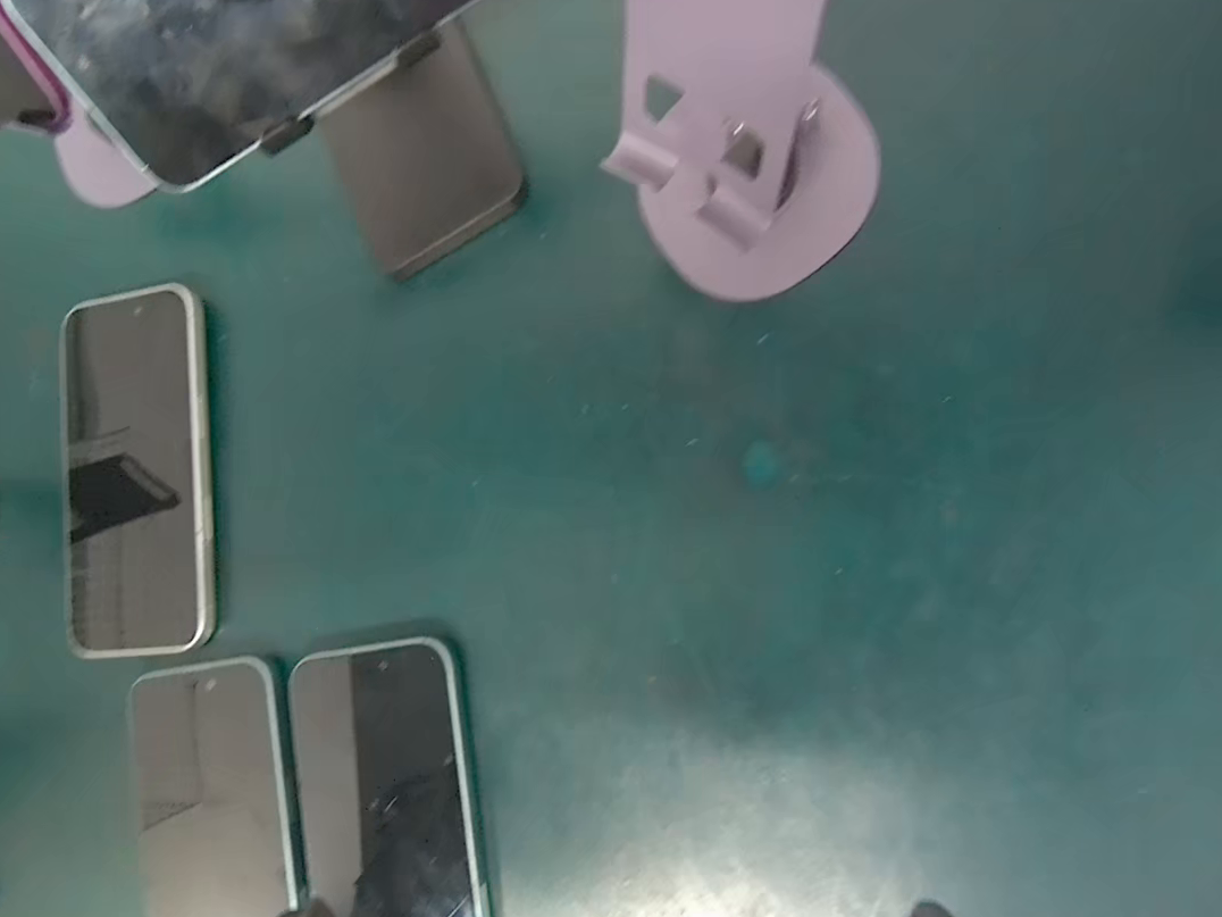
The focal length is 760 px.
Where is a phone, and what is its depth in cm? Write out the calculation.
Position in the image: (132, 342)
Edges: (132, 292), (142, 654)
Size in the image = √((142 - 132)² + (654 - 292)²) = 362 px
Real size ≈ 15.1 cm
Depth = focal length · real size / size in the image = 760 · 15.1 / 362 = 31.7 cm
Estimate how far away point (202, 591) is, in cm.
32.1
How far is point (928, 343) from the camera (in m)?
0.264
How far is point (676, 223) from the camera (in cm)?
28.8
